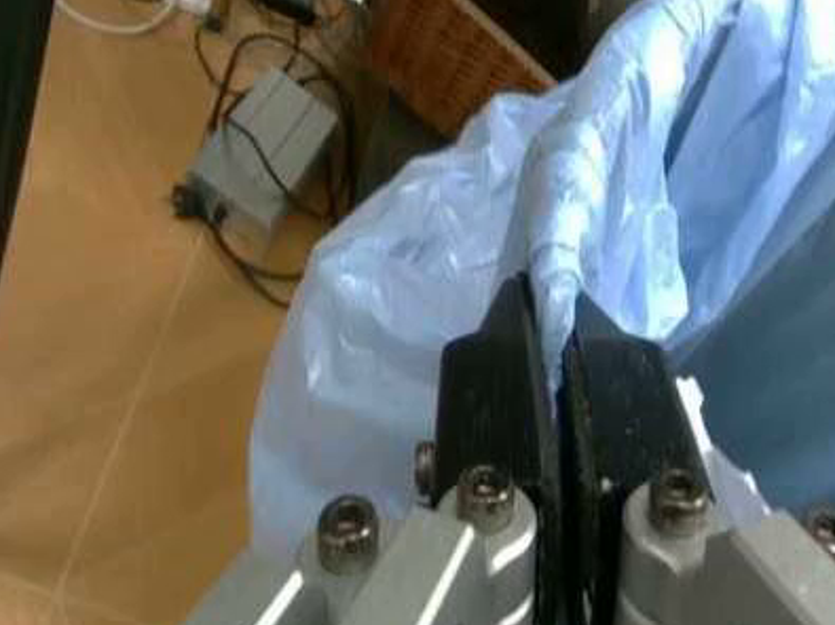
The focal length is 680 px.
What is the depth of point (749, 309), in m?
0.232
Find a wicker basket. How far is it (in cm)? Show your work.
Location: (444, 58)
Opposite edges: (396, 91), (479, 9)
Apparent size = √((479 - 396)² + (91 - 9)²) = 117 px
Physical size ≈ 17.5 cm
Depth = focal length × physical size / apparent size = 680 × 17.5 / 117 = 101.7 cm
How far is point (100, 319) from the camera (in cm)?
85.7
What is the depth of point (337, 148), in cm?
118.4
